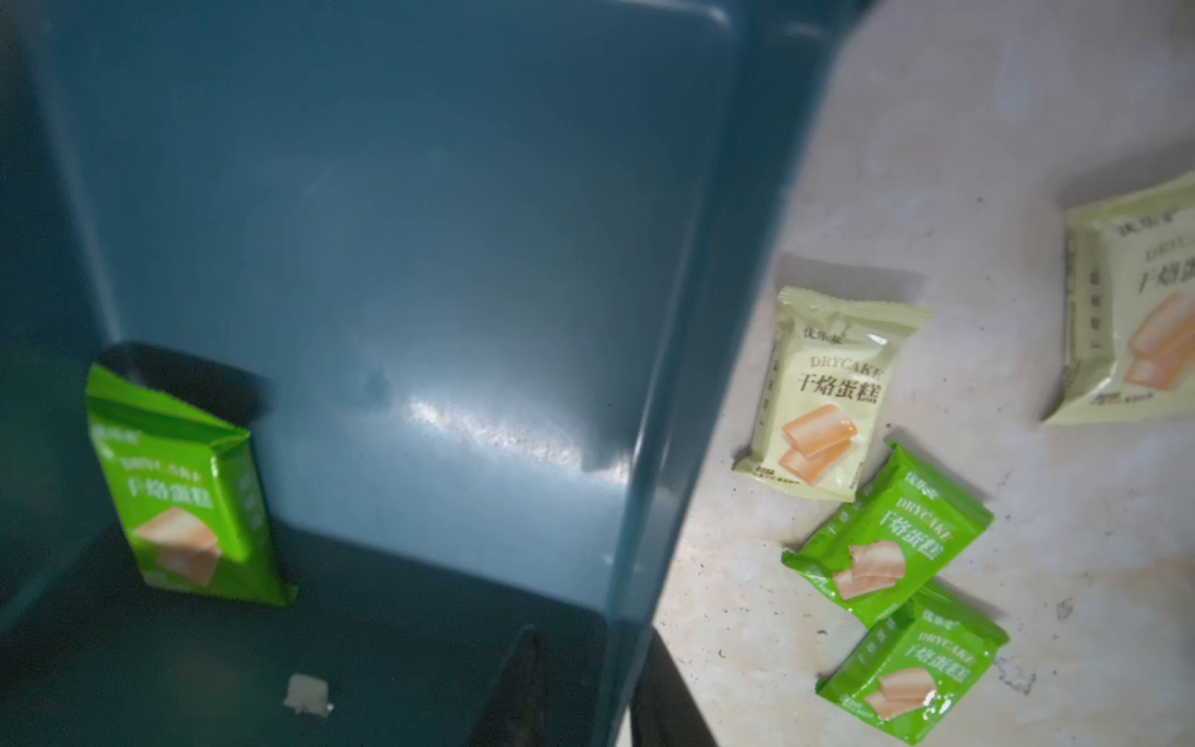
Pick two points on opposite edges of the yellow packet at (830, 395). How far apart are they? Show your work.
Real size ≈ 8.1 cm
Opposite edges: (803, 497), (855, 301)
Size in pixels = √((855 - 803)² + (497 - 301)²) = 203 px
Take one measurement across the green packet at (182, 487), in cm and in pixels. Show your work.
Real size ≈ 4.6 cm
Opposite edges: (116, 507), (253, 466)
Size in pixels = √((253 - 116)² + (507 - 466)²) = 143 px
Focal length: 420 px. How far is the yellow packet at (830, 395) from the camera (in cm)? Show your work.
Depth = focal length × real size / size in pixels = 420 × 8.1 / 203 = 16.8 cm
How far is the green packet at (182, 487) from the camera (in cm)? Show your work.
Depth = focal length × real size / size in pixels = 420 × 4.6 / 143 = 13.5 cm
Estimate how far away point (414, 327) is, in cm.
12.6
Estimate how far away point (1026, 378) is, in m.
0.17
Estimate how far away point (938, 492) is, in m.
0.17
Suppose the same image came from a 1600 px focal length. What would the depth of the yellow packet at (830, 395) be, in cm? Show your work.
Depth = focal length × real size / size in pixels = 1600 × 8.1 / 203 = 63.8 cm
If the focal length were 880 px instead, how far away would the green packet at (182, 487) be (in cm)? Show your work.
Depth = focal length × real size / size in pixels = 880 × 4.6 / 143 = 28.3 cm
